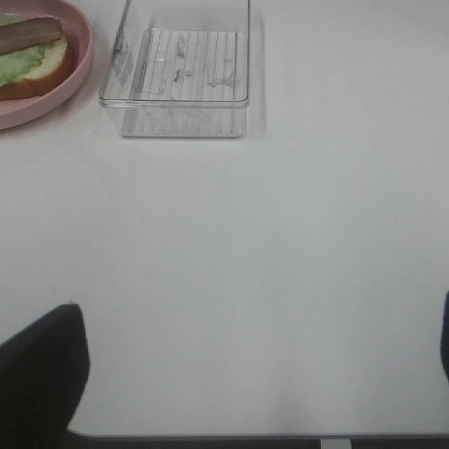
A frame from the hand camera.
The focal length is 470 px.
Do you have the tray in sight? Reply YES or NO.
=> YES.
